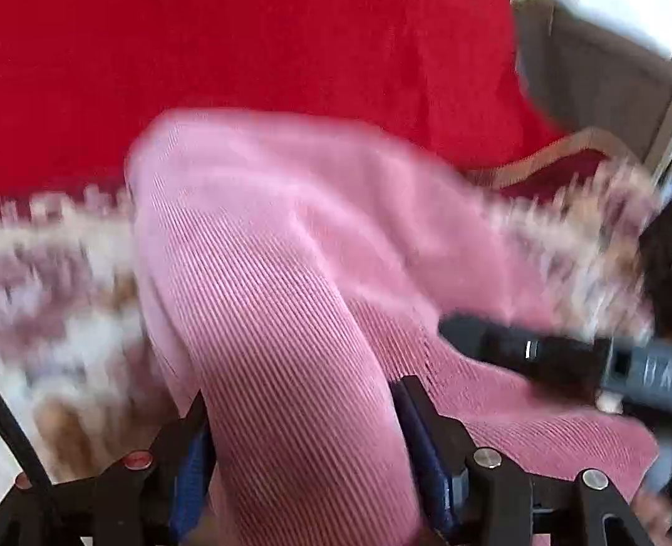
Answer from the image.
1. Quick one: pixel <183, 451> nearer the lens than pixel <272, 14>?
yes
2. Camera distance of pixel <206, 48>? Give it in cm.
41.2 centimetres
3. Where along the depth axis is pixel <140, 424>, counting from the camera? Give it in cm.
18.4 centimetres
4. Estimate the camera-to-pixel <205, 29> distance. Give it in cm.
40.7 centimetres
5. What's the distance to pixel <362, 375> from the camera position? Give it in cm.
9.5 centimetres
